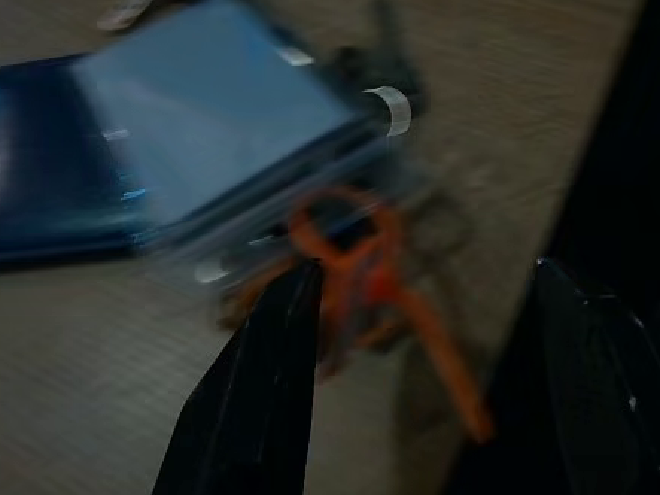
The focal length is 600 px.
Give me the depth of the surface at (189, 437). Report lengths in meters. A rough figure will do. I'd estimate 0.07 meters.
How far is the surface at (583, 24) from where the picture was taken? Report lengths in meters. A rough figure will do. Looks like 0.18 meters.
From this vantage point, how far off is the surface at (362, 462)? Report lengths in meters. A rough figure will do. It's 0.13 meters away.
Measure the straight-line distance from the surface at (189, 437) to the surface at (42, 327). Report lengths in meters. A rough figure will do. The distance is about 0.10 meters.
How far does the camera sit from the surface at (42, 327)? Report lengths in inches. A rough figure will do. Depth: 6 inches.
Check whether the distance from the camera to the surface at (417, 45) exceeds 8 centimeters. yes
